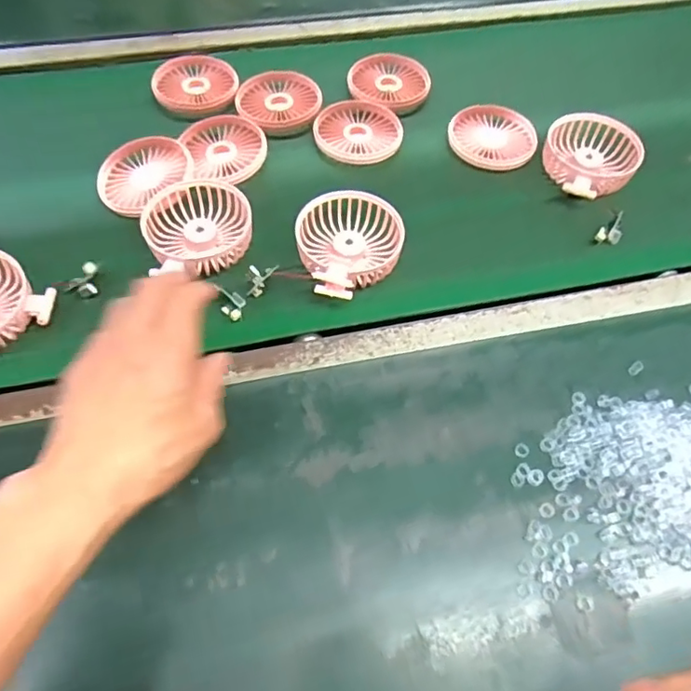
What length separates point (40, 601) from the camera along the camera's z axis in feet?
0.767

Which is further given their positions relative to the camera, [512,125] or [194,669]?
[512,125]

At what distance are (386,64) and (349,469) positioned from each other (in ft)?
1.484

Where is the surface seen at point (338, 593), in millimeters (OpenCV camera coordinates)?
(-4, 153, 349)

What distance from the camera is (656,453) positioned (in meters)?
0.391

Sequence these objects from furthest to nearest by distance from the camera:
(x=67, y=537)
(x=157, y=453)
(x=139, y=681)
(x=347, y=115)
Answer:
(x=347, y=115), (x=139, y=681), (x=157, y=453), (x=67, y=537)

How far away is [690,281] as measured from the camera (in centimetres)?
48.6

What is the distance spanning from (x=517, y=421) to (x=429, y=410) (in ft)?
0.208

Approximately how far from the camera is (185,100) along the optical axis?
23.15 inches

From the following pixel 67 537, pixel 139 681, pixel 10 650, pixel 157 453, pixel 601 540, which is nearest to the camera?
pixel 10 650

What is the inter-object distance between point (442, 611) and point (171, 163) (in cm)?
43.9

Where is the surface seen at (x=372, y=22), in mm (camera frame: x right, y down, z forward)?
(32, -376, 660)

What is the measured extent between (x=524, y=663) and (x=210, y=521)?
207 millimetres

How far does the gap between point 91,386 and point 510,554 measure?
0.270 m

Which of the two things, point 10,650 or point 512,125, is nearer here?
point 10,650

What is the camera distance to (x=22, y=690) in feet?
1.056

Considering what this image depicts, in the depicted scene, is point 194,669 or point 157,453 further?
point 194,669

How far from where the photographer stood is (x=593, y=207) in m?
0.526

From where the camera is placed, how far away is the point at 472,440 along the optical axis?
1.315 feet

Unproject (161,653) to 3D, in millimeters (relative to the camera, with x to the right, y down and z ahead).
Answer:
(-107, 179, 330)

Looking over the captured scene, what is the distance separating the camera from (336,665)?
33.3 cm

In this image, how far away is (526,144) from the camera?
57.0 centimetres
